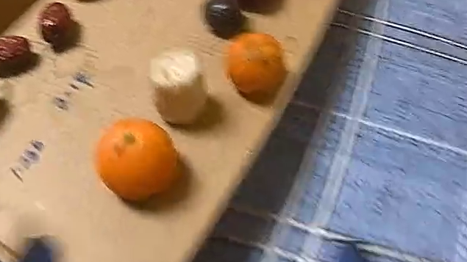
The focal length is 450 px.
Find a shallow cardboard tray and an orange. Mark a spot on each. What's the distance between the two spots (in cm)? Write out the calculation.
Shallow cardboard tray: at (23, 179), depth ≈ 20.7 cm
Orange: at (138, 162), depth ≈ 18.0 cm
Difference across the image ≈ 6.0 cm
Depth difference = 20.7 − 18.0 = 2.7 cm
Straight-line distance = √(difference across the image² + depth difference²) = √(6.0² + 2.7²) = 6.6 cm
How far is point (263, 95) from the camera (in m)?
0.230
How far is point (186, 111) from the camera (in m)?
0.211
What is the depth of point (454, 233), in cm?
17.6
